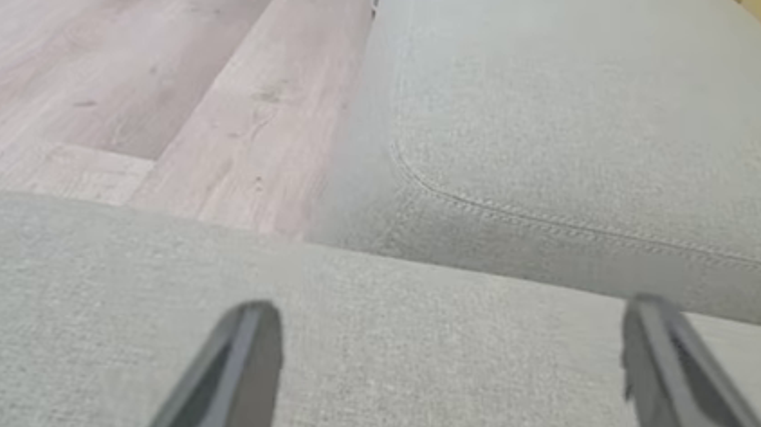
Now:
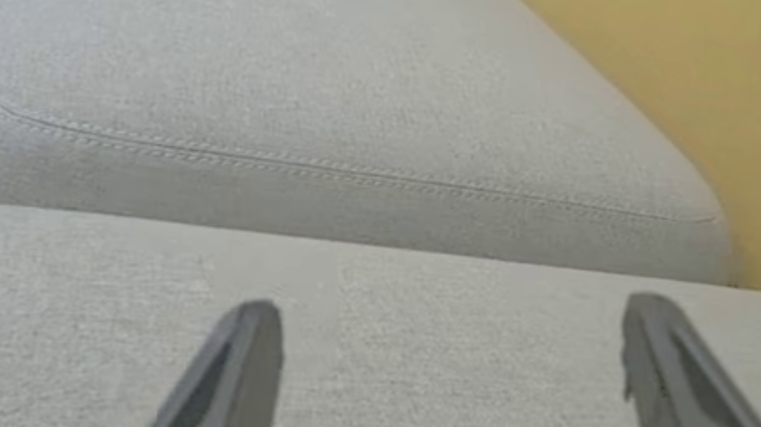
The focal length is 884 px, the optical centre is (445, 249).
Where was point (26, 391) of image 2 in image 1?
[539, 419]
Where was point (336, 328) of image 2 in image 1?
[750, 395]
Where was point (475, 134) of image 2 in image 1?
out of view
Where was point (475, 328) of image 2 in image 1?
out of view
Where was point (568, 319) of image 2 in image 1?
out of view
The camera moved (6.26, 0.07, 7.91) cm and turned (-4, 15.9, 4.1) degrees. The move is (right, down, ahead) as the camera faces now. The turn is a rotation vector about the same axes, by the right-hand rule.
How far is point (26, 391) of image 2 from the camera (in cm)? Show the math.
Match in image 1: (539, 419)
Lens distortion: small
Without the rotation = (539, 419) rotated by (4, -15.9, -4.1) degrees = (302, 358)
Disparity in x = 302 - 26 = 276 px
Pixels from centre = 302 - 445 = -143 px
Depth = (focal length × move right - pixels from centre × move ahead) / disparity = (884 × 6.26 - (-143) × 7.91) / 276 = (5533.84 - (-1131.13)) / 276 = 6664.97 / 276 = 24.1 cm
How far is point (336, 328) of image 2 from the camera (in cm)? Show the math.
Match in image 1: (750, 395)
Lens distortion: small
Without the rotation = (750, 395) rotated by (4, -15.9, -4.1) degrees = (499, 313)
Disparity in x = 499 - 336 = 163 px
Pixels from centre = 499 - 445 = 54 px
Depth = (focal length × move right - pixels from centre × move ahead) / disparity = (884 × 6.26 - 54 × 7.91) / 163 = (5533.84 - 427.14) / 163 = 5106.7 / 163 = 31.3 cm
